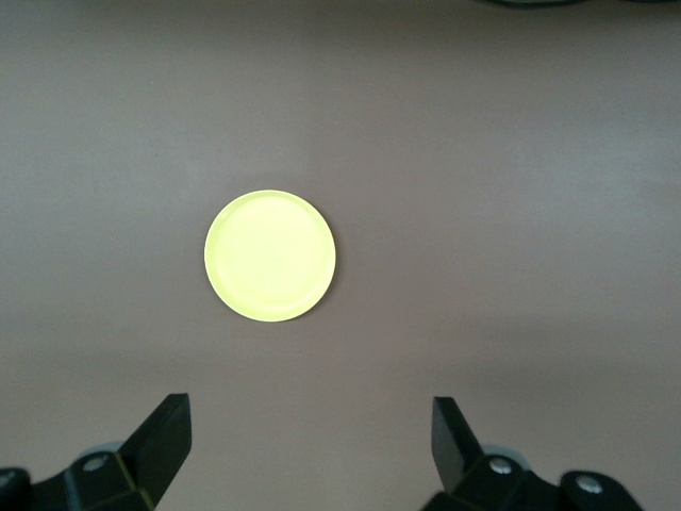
Projected onto the approach axis, the distance from the fingertips to the yellow plate at (270, 249) comes to 433 mm.
The end effector points straight at the yellow plate at (270, 249) after shifting 89 mm to the left and 21 mm up.
